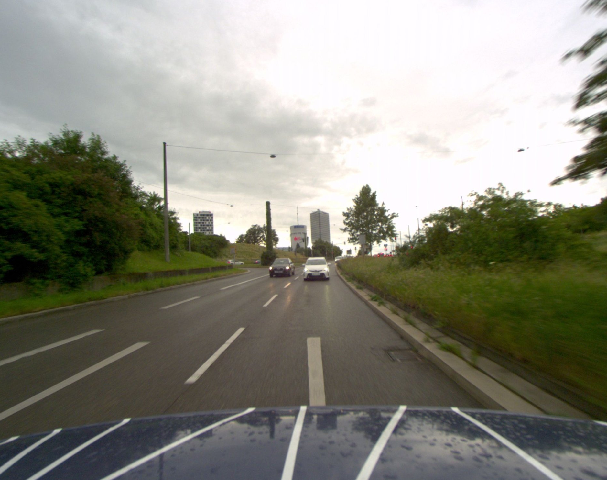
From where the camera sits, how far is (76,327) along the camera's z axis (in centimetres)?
761

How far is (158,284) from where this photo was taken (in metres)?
16.2

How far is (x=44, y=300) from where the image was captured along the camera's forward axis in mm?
10431

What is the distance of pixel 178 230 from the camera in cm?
2950

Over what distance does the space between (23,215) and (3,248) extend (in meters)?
1.25

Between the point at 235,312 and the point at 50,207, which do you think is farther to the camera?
the point at 50,207

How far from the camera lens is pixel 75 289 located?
1245 cm

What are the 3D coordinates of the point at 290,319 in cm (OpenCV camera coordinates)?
(-46, 218, 788)

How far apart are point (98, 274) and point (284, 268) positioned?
12963 millimetres

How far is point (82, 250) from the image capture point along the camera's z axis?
12.9 m

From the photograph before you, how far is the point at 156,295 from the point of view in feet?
47.0

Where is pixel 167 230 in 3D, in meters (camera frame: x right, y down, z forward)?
(-11.92, -0.74, 24.89)

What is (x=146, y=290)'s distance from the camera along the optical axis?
1436 cm

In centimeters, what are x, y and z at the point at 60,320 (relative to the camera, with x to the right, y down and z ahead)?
(-740, 242, 855)

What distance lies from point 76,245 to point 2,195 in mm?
3174

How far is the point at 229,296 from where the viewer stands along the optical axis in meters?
13.2

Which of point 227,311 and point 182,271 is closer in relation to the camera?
point 227,311

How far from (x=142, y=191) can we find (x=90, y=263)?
19.8 metres

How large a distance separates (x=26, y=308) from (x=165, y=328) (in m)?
5.02

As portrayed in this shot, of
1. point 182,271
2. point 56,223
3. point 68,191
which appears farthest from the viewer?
point 182,271

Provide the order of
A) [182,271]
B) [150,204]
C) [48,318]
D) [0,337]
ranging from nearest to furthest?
[0,337] → [48,318] → [182,271] → [150,204]

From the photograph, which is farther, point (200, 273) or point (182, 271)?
point (200, 273)

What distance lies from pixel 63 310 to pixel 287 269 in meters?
16.3
